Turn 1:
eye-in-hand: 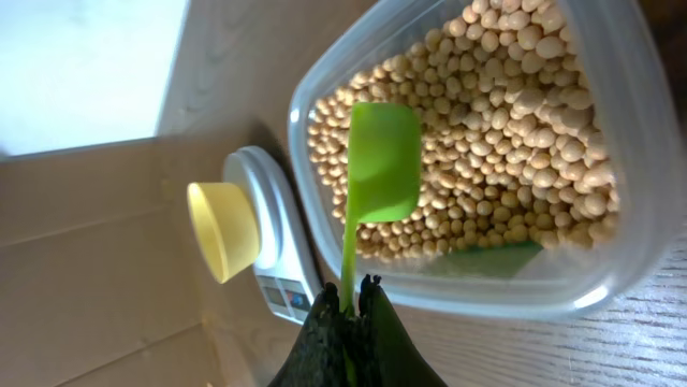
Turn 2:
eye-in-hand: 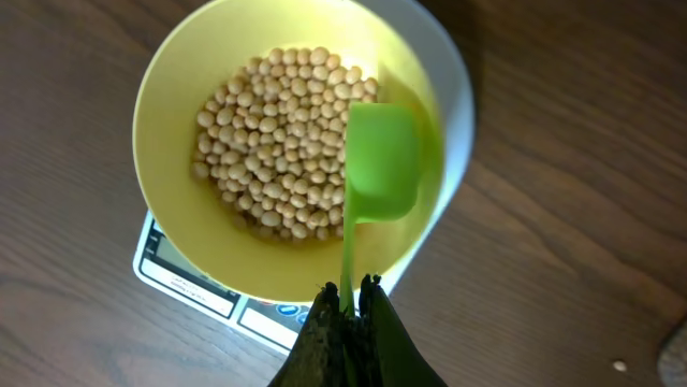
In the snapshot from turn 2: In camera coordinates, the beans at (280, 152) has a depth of 162 mm.
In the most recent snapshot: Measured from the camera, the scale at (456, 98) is 160 mm away.
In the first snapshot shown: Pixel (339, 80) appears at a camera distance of 169 mm.
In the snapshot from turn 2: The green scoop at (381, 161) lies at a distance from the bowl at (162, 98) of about 90 mm.
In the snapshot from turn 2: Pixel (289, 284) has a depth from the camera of 148 mm.
